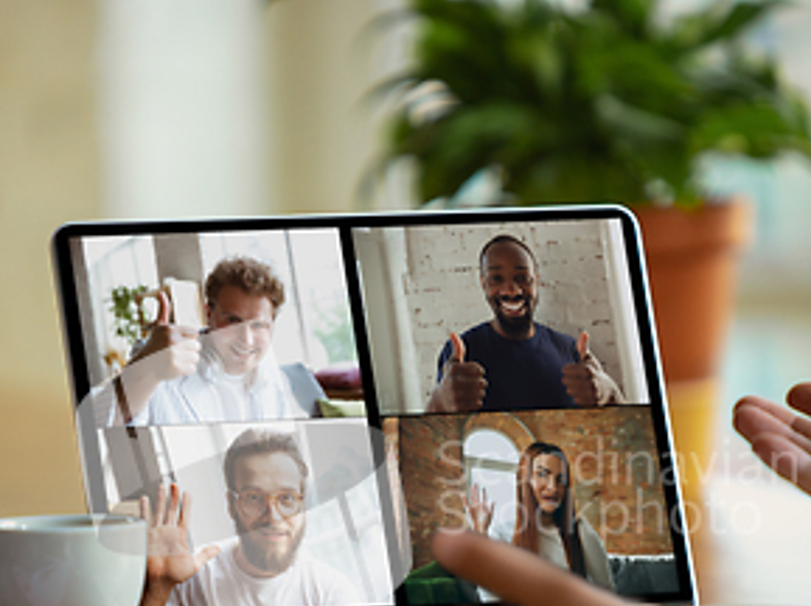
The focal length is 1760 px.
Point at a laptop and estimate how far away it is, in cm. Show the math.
Location: (374, 408)
Edges: (71, 380), (666, 430)
Size in pixels = √((666 - 71)² + (430 - 380)²) = 597 px
True size ≈ 35.2 cm
Depth = focal length · true size / size in pixels = 1760 · 35.2 / 597 = 103.8 cm
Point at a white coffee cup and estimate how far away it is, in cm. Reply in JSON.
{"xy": [46, 584], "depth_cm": 92.9}
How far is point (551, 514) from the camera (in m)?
1.038
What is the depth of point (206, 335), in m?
1.024
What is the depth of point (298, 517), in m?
1.019
